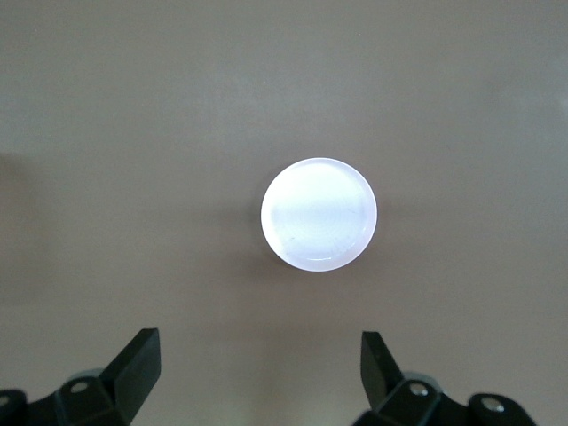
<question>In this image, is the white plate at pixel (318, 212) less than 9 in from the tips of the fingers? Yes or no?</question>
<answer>no</answer>
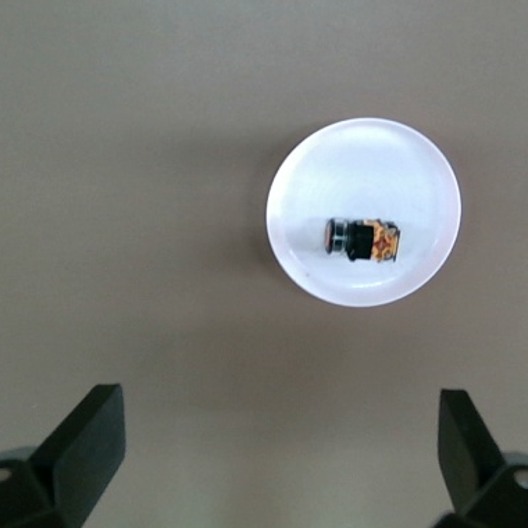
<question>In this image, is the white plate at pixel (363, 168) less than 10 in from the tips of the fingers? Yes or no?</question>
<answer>no</answer>
